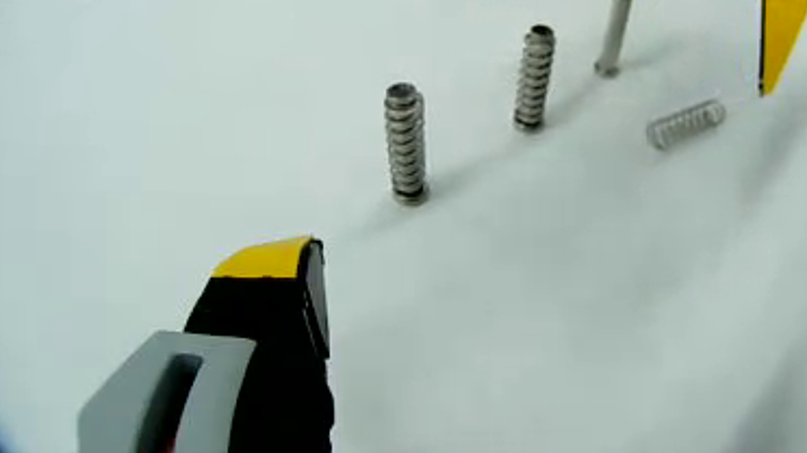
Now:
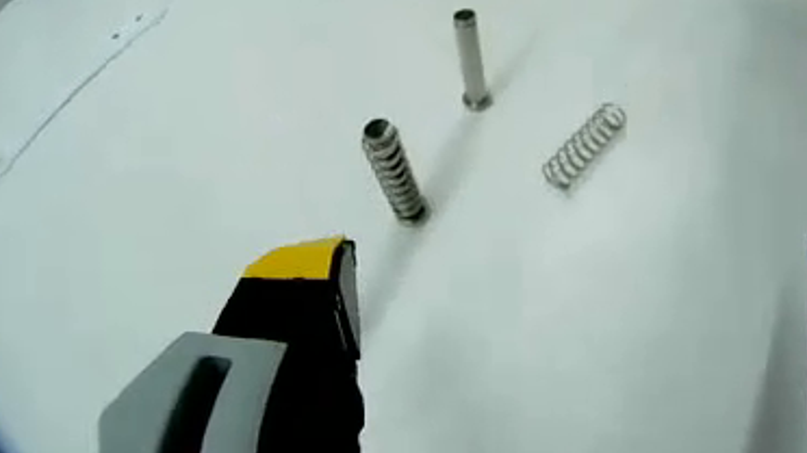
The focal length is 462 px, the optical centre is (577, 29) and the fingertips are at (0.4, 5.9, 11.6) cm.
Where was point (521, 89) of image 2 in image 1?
[644, 75]
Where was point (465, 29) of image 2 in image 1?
[621, 3]
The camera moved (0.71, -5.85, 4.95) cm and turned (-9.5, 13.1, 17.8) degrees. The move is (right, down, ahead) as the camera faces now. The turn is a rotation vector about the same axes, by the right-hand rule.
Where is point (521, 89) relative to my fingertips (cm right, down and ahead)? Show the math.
Same point in image 1: (644, 75)
Lens distortion: small
Corrected for the turn = (644, 75) rotated by (9.5, -13.1, -17.8) degrees = (538, -7)
Parallax in y = -7 - 89 = -96 px
Pixels from centre = -7 - 29 = -36 px
Depth = (focal length × move down - pixels from centre × move ahead) / parallax = (462 × (-5.85) - (-36) × 4.95) / (-96) = (-2702.7 - (-178.2)) / (-96) = -2524.5 / (-96) = 26.3 cm
Right of the camera = (x - centre x) × depth / focal length = (521 - 577) × 26.3 / 462 = -3.2 cm
Down from the camera = (y - centre y) × depth / focal length = (89 - 29) × 26.3 / 462 = 3.4 cm
From the fingertips = (right, down, depth) - fingertips = (-3.2, 3.4, 26.3) - (0.4, 5.9, 11.6) = (-3.6, -2.5, 14.7) cm
Would the fingertips close on that exact spot? no
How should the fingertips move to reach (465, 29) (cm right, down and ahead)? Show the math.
Same point in image 1: (621, 3)
Lens distortion: small
Corrected for the turn = (621, 3) rotated by (9.5, -13.1, -17.8) degrees = (493, -71)
Parallax in y = -71 - 29 = -100 px
Pixels from centre = -71 - 29 = -100 px
Depth = (focal length × move down - pixels from centre × move ahead) / parallax = (462 × (-5.85) - (-100) × 4.95) / (-100) = (-2702.7 - (-495)) / (-100) = -2207.7 / (-100) = 22.1 cm
Right of the camera = (x - centre x) × depth / focal length = (465 - 577) × 22.1 / 462 = -5.4 cm
Down from the camera = (y - centre y) × depth / focal length = (29 - 29) × 22.1 / 462 = 0.0 cm
From the fingertips = (right, down, depth) - fingertips = (-5.4, 0.0, 22.1) - (0.4, 5.9, 11.6) = (-5.8, -5.9, 10.5) cm
Would the fingertips close on that exact spot? no
